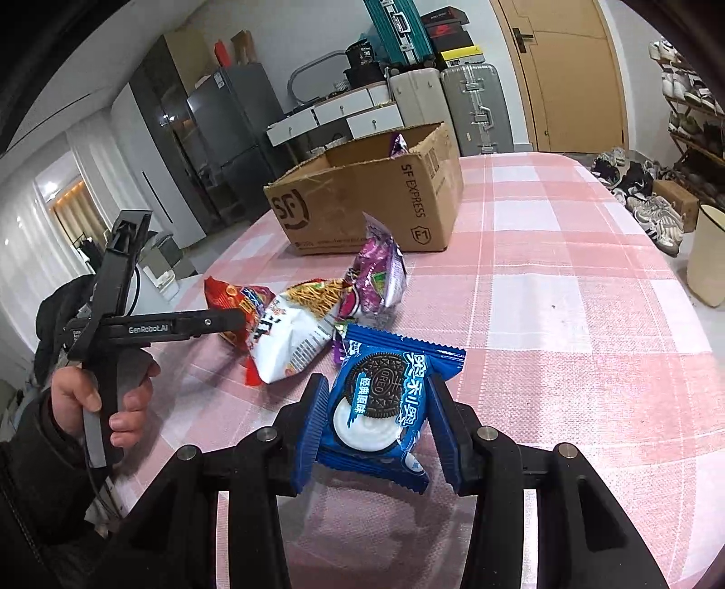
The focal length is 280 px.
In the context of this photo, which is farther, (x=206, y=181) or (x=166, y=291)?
(x=206, y=181)

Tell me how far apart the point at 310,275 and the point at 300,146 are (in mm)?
2316

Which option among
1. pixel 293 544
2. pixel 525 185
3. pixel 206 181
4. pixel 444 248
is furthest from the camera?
pixel 206 181

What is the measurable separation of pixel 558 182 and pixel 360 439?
45.3cm

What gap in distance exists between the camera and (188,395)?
0.26 m

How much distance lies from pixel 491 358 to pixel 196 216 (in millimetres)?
3779

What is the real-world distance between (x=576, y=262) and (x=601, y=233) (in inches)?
2.92

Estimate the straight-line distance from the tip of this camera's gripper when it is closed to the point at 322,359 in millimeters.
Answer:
108

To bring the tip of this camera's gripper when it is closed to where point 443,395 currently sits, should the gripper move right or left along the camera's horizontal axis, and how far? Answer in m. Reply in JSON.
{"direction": "right", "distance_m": 0.025}

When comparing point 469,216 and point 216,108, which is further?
point 216,108

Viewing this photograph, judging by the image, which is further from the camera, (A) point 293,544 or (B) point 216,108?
(B) point 216,108

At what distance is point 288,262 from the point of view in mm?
394

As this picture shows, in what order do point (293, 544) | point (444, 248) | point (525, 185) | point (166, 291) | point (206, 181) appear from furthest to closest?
point (206, 181) → point (166, 291) → point (525, 185) → point (444, 248) → point (293, 544)

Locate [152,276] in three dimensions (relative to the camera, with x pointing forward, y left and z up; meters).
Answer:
(0.955, 1.019, 0.169)

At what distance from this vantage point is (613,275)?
0.605ft

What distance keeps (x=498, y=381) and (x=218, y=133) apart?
2.92m

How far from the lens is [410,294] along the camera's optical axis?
0.839 ft

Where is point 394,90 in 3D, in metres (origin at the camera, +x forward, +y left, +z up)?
(1.504, -0.131, 1.574)

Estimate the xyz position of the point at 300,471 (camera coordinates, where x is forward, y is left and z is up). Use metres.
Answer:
(0.068, 0.022, -0.045)

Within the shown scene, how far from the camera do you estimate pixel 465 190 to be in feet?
1.28

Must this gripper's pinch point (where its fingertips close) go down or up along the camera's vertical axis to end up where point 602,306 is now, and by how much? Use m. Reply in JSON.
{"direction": "up", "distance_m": 0.042}

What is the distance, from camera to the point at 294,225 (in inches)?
13.65

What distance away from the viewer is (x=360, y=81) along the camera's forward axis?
1.54 meters

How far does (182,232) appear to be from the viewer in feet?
9.91

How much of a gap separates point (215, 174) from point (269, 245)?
2.77m

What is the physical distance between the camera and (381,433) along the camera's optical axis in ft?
0.34

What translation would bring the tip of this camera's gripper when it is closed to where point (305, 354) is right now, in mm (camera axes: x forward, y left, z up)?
(66, 52, 6)
